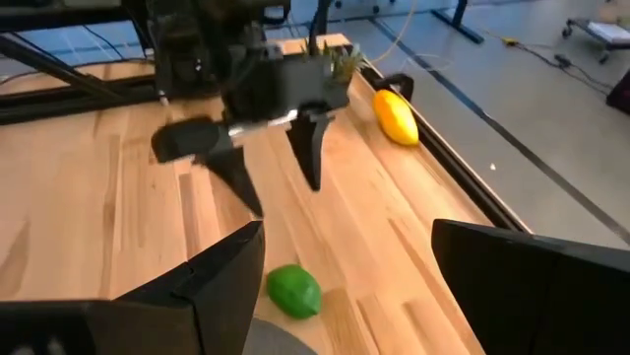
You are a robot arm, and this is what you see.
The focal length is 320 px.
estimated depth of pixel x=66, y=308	34 millimeters
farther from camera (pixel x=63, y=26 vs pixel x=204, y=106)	Pixel x=63, y=26
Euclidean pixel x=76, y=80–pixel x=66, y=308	676 millimeters
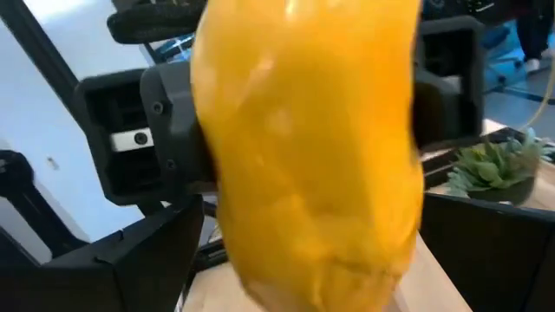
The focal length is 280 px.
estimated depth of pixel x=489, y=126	615 millimeters
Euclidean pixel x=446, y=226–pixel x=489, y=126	671 millimeters
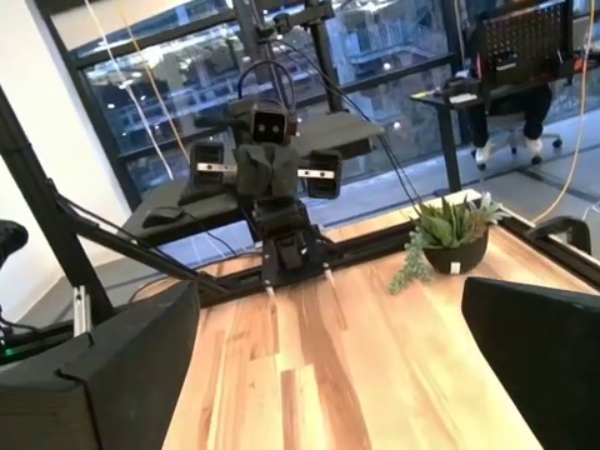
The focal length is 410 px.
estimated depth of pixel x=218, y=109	3571 millimeters
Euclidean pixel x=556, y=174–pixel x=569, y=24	1135 millimeters
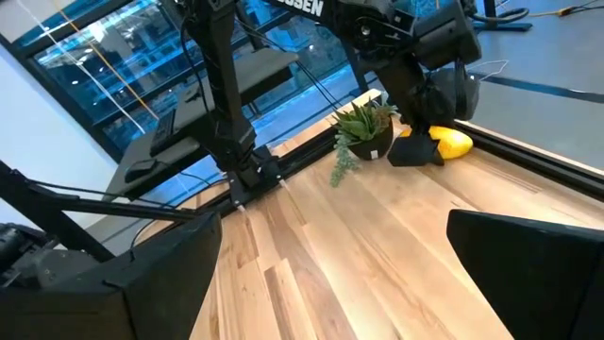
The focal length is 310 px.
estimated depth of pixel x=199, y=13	452 millimeters
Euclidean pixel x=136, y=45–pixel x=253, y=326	3475 millimeters
